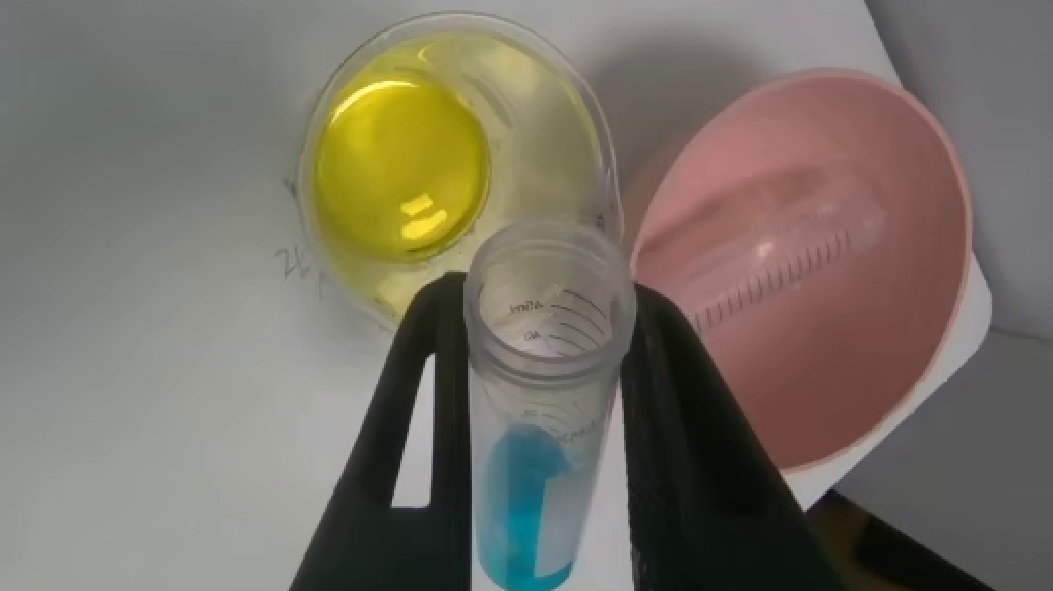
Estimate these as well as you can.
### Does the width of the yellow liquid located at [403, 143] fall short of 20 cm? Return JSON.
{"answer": true}

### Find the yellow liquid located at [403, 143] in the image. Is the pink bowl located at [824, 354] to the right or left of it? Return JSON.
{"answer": "right"}

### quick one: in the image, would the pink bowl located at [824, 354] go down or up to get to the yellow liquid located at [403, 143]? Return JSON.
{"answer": "up"}

